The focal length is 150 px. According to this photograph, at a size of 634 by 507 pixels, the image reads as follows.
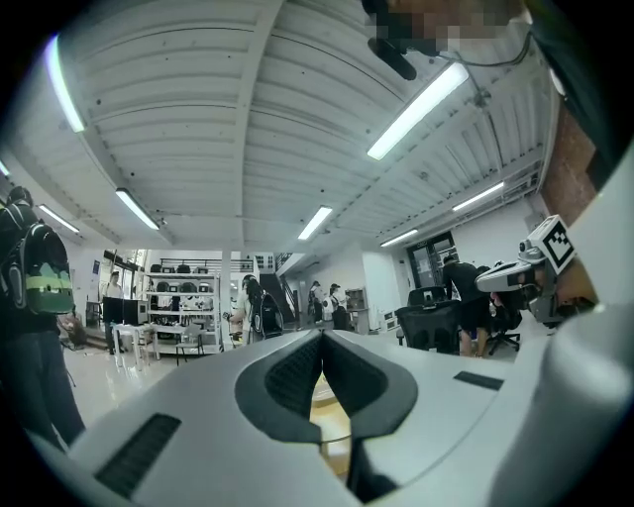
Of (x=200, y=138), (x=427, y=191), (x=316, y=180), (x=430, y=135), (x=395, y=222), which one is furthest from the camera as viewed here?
(x=395, y=222)

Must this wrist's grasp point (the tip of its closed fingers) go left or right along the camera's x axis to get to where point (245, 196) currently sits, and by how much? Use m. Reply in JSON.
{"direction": "left", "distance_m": 1.265}

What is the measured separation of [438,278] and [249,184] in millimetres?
5892

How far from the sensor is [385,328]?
3.650 meters

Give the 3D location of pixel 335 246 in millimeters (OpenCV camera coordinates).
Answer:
(517, -296, 5065)

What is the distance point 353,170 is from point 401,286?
4281 millimetres

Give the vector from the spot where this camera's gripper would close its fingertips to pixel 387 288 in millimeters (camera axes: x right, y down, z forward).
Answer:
(2114, 1014, 4303)

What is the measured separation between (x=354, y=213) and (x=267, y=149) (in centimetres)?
188.6

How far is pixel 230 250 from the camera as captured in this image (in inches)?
144.63

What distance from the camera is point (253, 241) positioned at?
4.031 meters

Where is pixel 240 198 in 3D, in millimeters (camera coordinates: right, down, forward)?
(-1182, -834, 1988)

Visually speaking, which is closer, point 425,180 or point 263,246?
point 425,180

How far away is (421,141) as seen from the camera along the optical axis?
56.89 inches

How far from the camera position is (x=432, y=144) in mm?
1442

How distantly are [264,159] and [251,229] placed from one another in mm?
2061

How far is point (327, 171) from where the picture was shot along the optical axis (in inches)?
78.27

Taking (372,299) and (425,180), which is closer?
(425,180)

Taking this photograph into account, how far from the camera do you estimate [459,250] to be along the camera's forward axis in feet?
12.407

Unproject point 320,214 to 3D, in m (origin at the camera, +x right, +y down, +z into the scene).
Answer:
(0.005, -0.643, 2.329)

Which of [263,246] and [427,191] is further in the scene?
[263,246]

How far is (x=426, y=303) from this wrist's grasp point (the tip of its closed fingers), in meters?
1.236

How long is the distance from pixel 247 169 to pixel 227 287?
114.05 inches

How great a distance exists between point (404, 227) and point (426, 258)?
1.858m

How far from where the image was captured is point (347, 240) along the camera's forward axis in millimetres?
4656

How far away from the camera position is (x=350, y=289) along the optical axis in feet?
14.837

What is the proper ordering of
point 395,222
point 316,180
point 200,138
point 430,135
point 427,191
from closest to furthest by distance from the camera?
point 200,138 → point 430,135 → point 316,180 → point 427,191 → point 395,222

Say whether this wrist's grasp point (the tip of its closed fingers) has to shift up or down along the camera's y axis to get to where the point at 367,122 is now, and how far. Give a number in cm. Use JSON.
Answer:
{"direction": "up", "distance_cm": 149.8}
